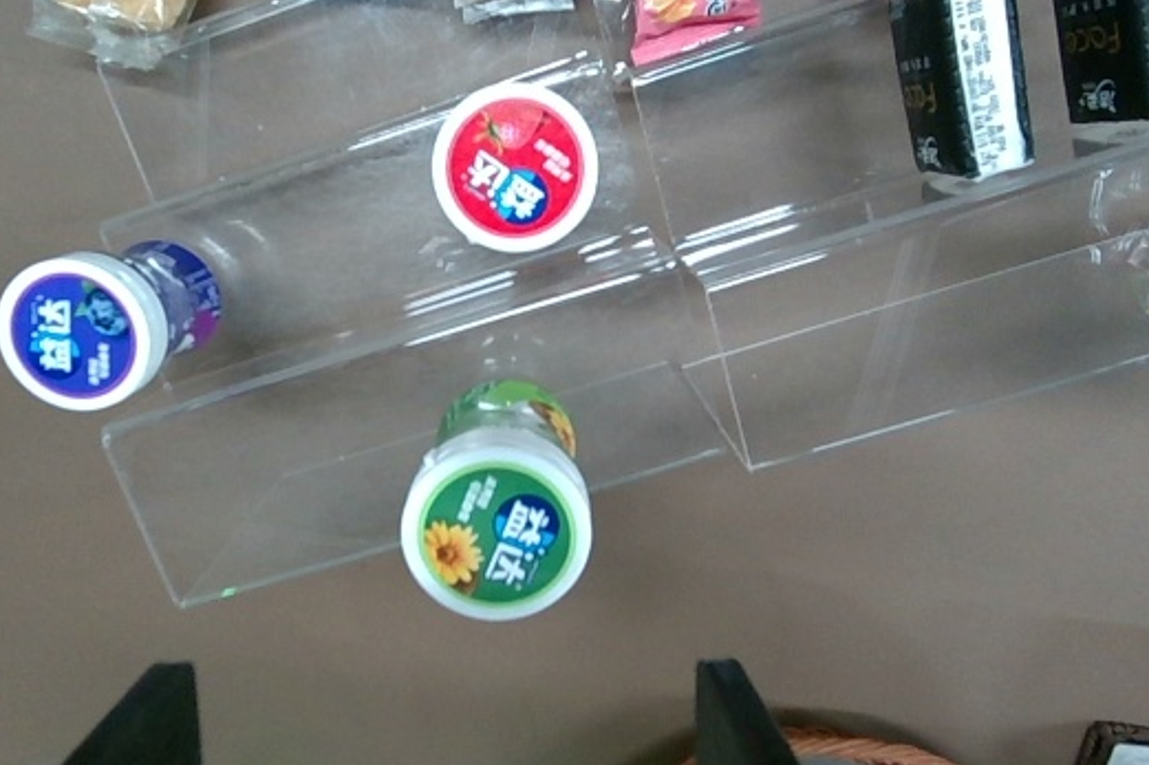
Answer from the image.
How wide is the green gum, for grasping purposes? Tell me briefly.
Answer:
Best guess: 5.2 centimeters.
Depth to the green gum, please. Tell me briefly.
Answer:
Looks like 24.2 centimeters.
